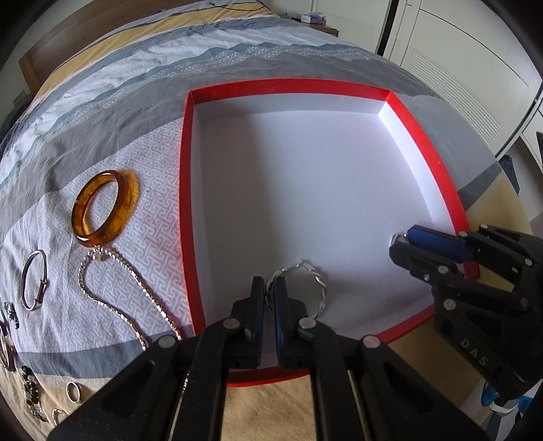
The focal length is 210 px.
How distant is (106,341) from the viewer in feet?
0.321

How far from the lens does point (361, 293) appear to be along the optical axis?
0.123 metres

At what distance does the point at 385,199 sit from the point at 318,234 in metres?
0.070

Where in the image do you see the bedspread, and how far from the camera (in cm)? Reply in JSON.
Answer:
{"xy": [145, 237], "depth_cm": 13.1}

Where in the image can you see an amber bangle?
[105,206]

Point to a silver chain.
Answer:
(137, 277)

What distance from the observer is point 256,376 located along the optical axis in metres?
0.079

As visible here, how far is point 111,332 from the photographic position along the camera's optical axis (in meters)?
0.101

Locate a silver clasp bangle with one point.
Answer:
(34, 279)

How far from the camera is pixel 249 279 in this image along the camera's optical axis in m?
0.122

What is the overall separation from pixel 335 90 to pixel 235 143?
4.32 inches

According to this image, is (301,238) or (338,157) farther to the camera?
(338,157)

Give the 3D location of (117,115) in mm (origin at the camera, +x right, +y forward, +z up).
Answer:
(-204, 196, 154)

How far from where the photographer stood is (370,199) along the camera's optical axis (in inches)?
5.90

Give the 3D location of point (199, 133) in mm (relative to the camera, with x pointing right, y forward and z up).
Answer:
(-60, 160, 82)

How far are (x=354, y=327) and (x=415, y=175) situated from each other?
153 mm

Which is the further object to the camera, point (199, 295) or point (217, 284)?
point (217, 284)

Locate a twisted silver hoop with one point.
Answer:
(317,283)

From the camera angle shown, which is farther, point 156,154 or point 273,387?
point 156,154

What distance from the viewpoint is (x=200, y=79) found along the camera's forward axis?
22.2cm

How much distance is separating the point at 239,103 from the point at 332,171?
0.100 meters

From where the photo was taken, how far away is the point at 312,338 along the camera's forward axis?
0.071 m
